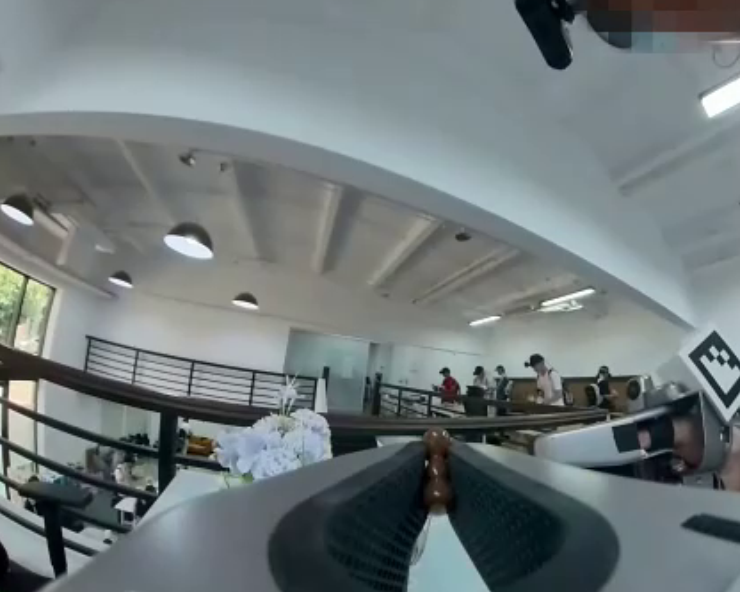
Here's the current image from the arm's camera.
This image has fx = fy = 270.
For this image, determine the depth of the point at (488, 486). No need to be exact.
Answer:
The distance between the lens and the point at (488, 486) is 68 mm.
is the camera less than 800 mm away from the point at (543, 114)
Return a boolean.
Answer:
False
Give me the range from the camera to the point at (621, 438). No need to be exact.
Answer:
The range from the camera to the point at (621, 438) is 104 mm.
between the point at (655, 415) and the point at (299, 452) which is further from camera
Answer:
Between the point at (655, 415) and the point at (299, 452), the more distant from the lens is the point at (299, 452).
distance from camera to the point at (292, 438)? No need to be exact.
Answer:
The camera depth at the point at (292, 438) is 243 mm.
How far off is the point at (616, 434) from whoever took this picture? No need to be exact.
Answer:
Seen from the camera, the point at (616, 434) lies at a depth of 107 mm.
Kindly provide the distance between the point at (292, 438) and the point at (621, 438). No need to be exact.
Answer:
distance from the point at (292, 438) to the point at (621, 438) is roughly 271 mm
